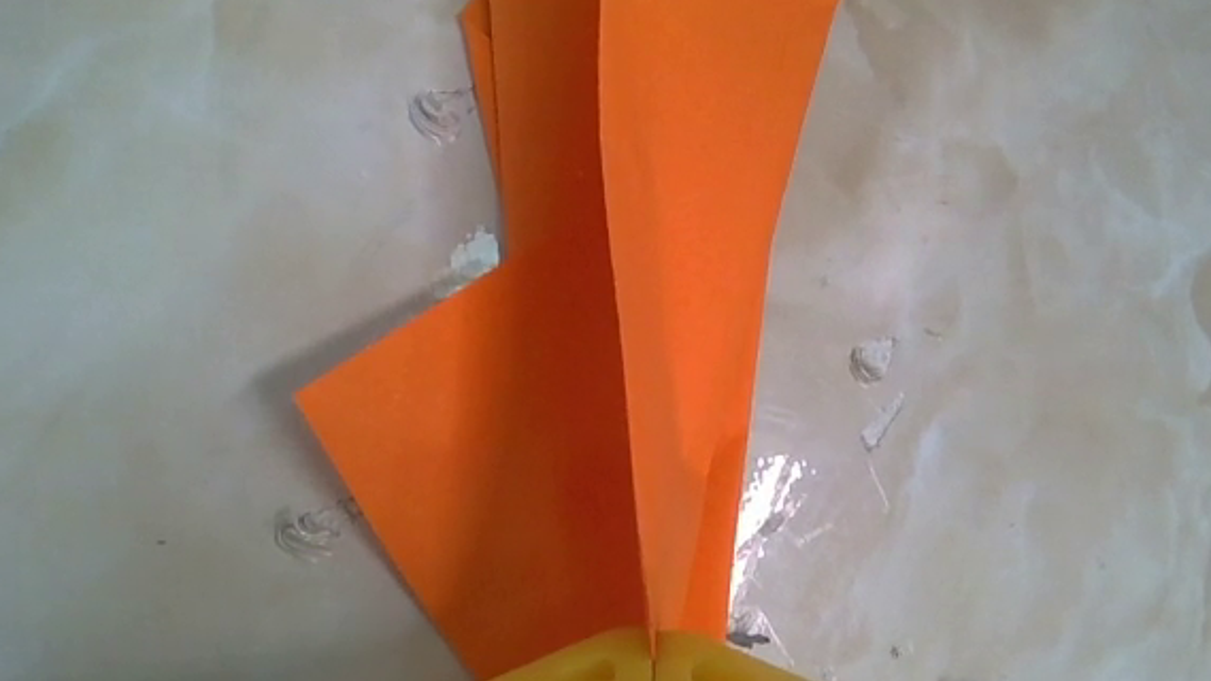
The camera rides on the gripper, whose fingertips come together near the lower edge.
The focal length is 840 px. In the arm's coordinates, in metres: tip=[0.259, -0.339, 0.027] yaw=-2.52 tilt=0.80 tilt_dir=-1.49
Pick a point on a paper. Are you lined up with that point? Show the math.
Paper: pixel (684, 171)
Where the gripper would land if lowered vertically: (609, 661)
Gap right in the image: about 0.008 m
Gap up in the image: about 0.066 m
Image right, in the arm's axes = (cos(yaw), sin(yaw)) = (cos(-2.52), sin(-2.52)) = (-0.813, -0.582)
Image up, in the arm's axes = (-sin(yaw), cos(yaw)) = (0.582, -0.813)
Move = gap right * image right + gap up * image up = 0.008 * (-0.813, -0.582) + 0.066 * (0.582, -0.813) = (0.032, -0.058) m
Goal = tip + move = (0.259, -0.339) + (0.032, -0.058) = (0.291, -0.397) m
Length of the move = sqrt(0.032^2 + (-0.058)^2) = 0.066 m
Lined up (within 0.02 m)? 0.066 >= 0.02, so no
